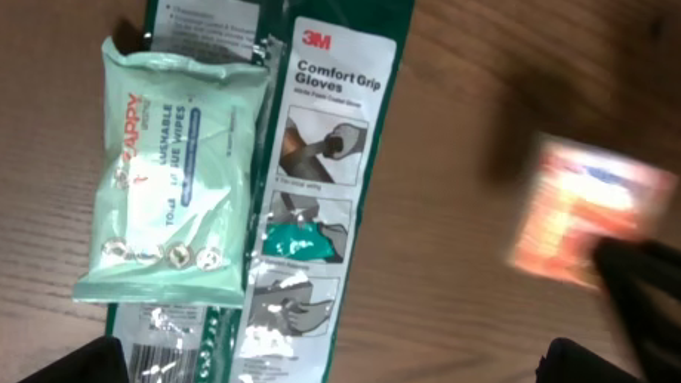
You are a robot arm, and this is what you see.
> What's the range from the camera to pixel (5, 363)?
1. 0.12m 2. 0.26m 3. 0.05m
2
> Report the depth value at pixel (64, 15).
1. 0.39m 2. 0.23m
2
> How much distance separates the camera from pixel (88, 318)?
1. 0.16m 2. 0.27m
2
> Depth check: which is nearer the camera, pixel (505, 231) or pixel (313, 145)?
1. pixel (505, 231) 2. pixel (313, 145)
2
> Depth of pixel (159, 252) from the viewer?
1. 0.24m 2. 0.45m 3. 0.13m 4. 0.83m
1
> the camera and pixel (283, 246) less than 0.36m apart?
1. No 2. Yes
2
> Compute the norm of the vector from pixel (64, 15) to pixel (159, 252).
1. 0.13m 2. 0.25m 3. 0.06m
1
